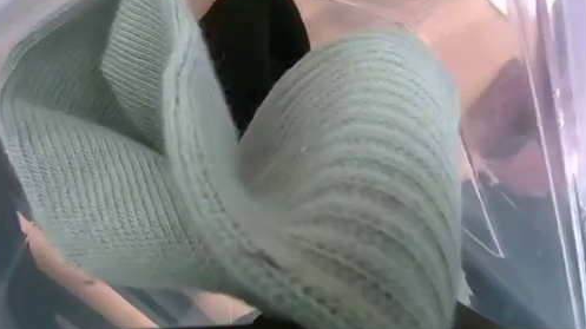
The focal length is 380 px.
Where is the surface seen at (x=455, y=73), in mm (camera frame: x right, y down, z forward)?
(106, -59, 244)

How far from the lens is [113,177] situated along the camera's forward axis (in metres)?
0.079

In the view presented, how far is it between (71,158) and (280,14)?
13.6cm

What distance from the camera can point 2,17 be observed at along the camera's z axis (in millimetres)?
178

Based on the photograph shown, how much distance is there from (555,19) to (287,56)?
0.171 meters

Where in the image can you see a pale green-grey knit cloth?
(285, 202)

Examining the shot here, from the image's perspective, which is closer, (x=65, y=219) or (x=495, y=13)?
(x=65, y=219)

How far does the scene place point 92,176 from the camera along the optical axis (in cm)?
8.0

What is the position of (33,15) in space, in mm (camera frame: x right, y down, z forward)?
(-116, -67, 179)

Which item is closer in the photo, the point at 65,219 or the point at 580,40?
the point at 65,219

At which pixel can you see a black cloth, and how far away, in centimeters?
[257, 37], 17.8 centimeters

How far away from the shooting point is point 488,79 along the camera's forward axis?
0.250m

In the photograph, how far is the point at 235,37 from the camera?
17.9cm

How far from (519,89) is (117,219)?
0.891 ft

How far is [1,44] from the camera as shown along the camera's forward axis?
7.18 inches

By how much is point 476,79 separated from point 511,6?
1.83 inches

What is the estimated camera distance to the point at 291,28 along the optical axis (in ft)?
0.622

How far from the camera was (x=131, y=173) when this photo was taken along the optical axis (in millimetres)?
79

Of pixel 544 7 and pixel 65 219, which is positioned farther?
pixel 544 7
